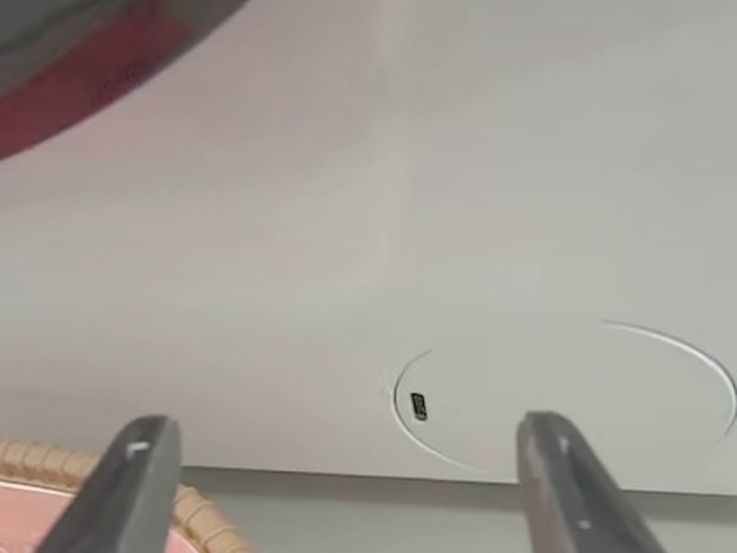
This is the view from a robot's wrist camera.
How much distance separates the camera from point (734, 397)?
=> About 27.0 cm.
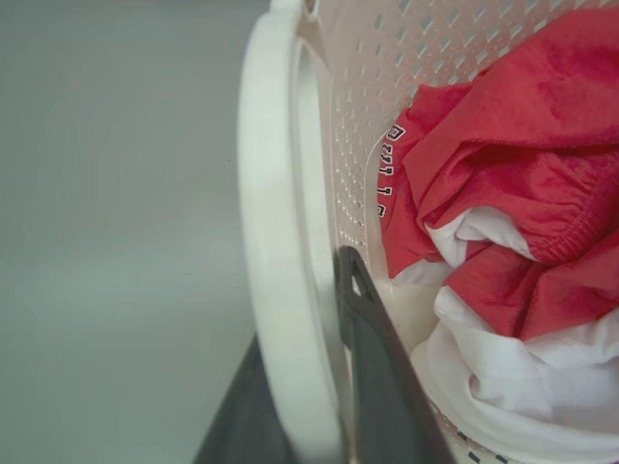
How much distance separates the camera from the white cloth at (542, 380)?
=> About 12.7 cm.
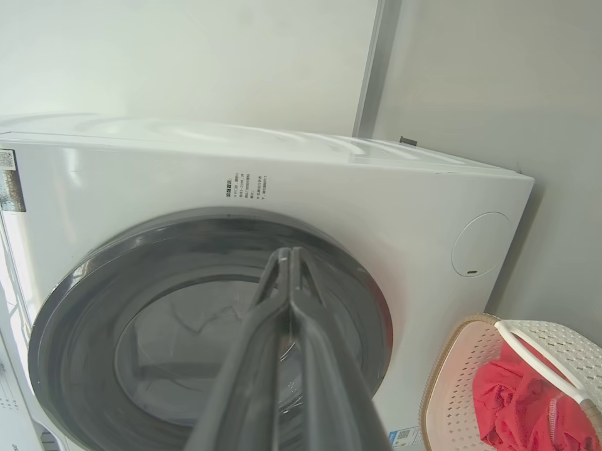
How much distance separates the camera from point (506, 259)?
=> About 52.0 cm.
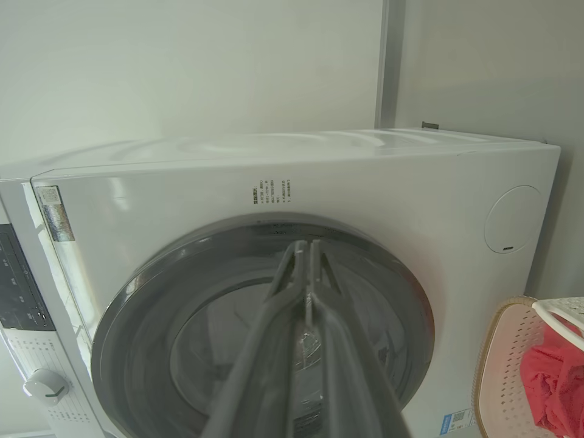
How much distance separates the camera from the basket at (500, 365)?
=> About 42.4 cm.
